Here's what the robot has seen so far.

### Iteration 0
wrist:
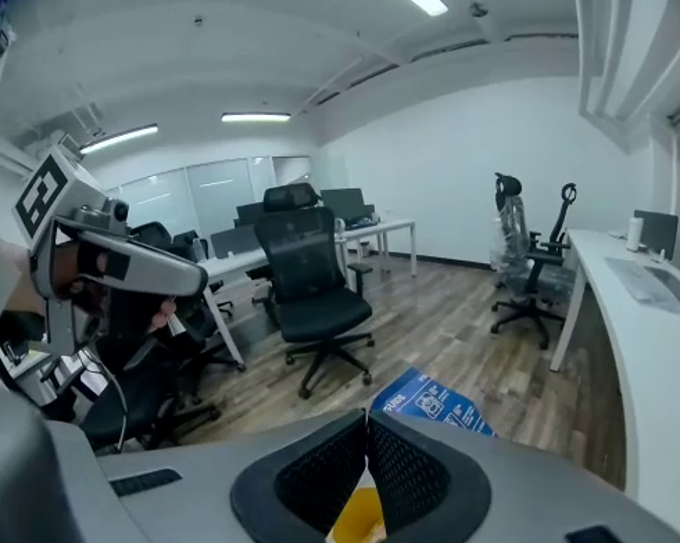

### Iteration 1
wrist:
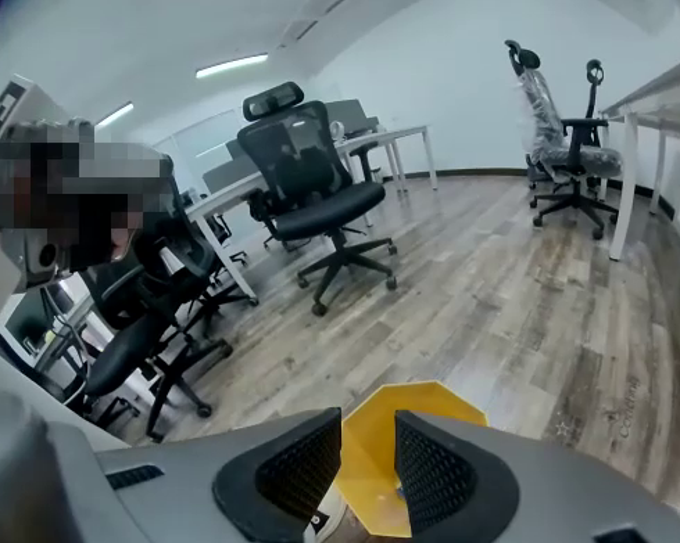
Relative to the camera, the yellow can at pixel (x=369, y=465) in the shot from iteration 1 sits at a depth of 0.27 metres.
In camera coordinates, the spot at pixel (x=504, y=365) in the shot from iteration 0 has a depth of 0.96 metres.
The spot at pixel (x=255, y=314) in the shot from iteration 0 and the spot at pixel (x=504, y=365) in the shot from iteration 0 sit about 2.47 metres from each other.
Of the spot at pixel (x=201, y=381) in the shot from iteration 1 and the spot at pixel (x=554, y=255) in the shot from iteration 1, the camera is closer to the spot at pixel (x=554, y=255) in the shot from iteration 1.
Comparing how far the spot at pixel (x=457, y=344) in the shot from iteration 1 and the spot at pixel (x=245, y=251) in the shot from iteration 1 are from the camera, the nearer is the spot at pixel (x=457, y=344) in the shot from iteration 1.
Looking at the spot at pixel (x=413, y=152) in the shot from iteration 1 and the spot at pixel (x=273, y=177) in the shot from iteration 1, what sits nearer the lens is the spot at pixel (x=273, y=177) in the shot from iteration 1.
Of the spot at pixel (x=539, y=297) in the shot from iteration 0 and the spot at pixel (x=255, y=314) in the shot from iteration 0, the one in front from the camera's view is the spot at pixel (x=539, y=297) in the shot from iteration 0.
